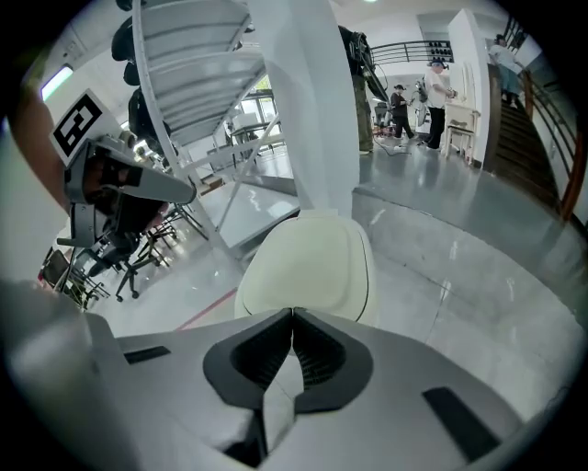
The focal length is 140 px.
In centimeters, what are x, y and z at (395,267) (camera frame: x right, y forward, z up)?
(48.4, 57.9, -14.6)

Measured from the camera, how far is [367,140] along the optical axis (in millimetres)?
1251

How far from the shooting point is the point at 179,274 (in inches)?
34.38

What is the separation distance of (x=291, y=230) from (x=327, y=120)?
399mm

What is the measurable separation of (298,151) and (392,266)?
0.68 meters

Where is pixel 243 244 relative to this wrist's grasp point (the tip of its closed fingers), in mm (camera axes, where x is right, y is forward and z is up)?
(-285, 644, 13)

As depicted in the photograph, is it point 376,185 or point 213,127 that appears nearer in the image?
point 376,185

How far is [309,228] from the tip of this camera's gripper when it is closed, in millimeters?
194

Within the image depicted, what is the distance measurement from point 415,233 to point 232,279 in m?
0.95

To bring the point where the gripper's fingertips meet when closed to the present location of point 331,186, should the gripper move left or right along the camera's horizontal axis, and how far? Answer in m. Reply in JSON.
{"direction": "right", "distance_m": 0.146}

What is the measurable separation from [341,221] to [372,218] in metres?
0.42

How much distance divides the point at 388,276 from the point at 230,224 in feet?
3.16

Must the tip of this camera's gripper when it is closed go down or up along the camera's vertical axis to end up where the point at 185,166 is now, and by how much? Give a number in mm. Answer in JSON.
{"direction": "up", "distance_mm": 314}

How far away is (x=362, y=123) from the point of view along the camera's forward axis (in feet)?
3.72

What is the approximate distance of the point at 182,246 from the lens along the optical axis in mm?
1188

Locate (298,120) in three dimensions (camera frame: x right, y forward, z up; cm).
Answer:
(0.9, 41.7, 42.4)

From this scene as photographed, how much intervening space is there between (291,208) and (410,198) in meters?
0.65

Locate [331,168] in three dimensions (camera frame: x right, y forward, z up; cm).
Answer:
(13.3, 47.8, 25.5)

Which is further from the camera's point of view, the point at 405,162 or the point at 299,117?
the point at 405,162

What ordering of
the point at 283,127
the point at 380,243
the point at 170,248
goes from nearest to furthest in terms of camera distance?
1. the point at 283,127
2. the point at 380,243
3. the point at 170,248

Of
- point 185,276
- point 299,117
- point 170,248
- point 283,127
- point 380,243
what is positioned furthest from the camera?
point 170,248

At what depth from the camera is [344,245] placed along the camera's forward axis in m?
0.23

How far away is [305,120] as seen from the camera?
0.39m

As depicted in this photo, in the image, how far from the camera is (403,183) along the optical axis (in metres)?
0.60

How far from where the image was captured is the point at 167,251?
1174mm

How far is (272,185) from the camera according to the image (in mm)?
1193

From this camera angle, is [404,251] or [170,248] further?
[170,248]
